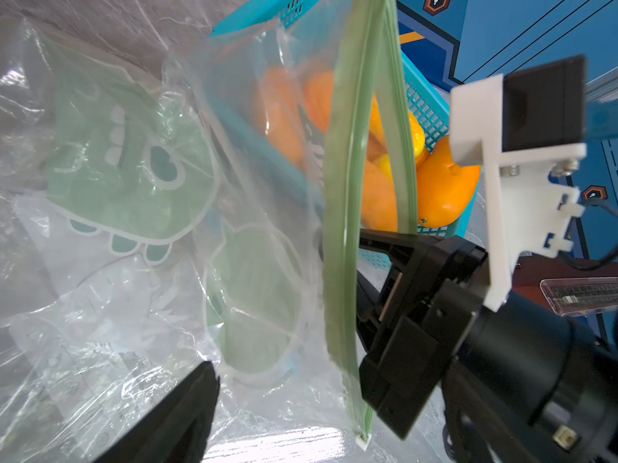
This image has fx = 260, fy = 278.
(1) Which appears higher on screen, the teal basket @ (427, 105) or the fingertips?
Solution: The teal basket @ (427, 105) is higher in the shot.
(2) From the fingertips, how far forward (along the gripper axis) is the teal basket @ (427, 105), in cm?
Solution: About 37 centimetres.
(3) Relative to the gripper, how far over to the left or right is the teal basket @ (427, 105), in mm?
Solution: Roughly 149 millimetres right.
